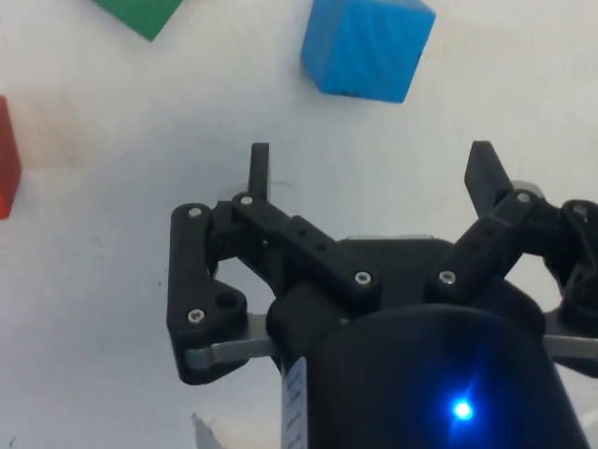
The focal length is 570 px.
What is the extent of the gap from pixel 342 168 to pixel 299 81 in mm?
73

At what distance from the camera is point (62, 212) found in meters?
0.365

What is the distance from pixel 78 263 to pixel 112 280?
2.7 cm

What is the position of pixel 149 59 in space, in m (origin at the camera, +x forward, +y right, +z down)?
(0.317, -0.084, -0.097)

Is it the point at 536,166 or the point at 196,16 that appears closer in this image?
the point at 196,16

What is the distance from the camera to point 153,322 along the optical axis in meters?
0.443

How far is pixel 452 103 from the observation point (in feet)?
1.241

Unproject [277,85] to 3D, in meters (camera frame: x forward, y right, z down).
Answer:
(0.343, -0.014, -0.090)

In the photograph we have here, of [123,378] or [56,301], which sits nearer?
[56,301]

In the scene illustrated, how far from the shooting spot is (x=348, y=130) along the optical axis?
1.227 ft

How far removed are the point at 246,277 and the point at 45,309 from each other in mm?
145

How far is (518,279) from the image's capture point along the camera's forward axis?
0.507 m

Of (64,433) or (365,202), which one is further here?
(64,433)

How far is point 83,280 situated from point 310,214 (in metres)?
0.167

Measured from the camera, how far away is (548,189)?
0.446 m

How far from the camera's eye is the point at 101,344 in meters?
0.444

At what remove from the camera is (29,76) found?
0.309 meters

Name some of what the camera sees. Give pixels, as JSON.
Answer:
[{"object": "pale metal plate", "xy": [225, 351]}]
